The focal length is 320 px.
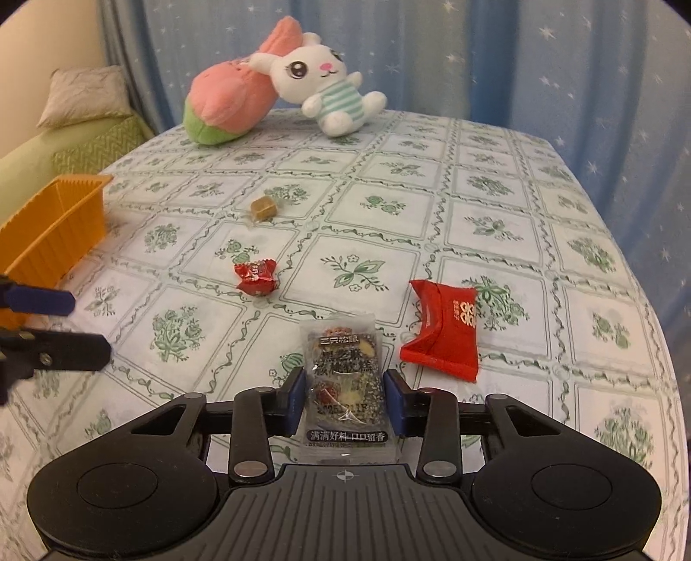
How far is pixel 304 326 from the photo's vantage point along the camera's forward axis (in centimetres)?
15.8

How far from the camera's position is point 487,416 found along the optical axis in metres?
0.081

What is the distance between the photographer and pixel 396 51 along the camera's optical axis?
54.8 cm

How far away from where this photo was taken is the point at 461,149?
396 millimetres

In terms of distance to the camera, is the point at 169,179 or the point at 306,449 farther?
the point at 169,179

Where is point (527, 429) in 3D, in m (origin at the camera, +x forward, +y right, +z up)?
(0.071, 0.048, -0.034)

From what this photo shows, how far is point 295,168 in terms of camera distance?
356 millimetres

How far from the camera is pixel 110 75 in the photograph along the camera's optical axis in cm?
88.6

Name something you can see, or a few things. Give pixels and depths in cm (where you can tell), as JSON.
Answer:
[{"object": "clear-wrapped dark nut cake packet", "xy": [343, 367]}, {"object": "small red candy", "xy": [256, 277], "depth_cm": 21.2}, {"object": "white rabbit plush", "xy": [324, 86], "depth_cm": 38.2}, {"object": "cushion", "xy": [82, 95]}, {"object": "flat red packet", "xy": [445, 330], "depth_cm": 17.5}]

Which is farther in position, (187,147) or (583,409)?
(187,147)

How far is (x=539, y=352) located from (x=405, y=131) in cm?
39.6

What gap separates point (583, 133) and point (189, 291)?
706mm

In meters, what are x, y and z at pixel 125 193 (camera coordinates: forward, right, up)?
(0.375, -0.320, 0.153)

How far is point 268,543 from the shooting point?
0.038 meters

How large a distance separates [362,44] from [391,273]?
639 millimetres

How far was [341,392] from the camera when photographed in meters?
0.134

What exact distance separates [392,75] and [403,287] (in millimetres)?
613

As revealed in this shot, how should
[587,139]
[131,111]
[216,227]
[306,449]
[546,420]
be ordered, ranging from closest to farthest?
[546,420] < [306,449] < [216,227] < [587,139] < [131,111]
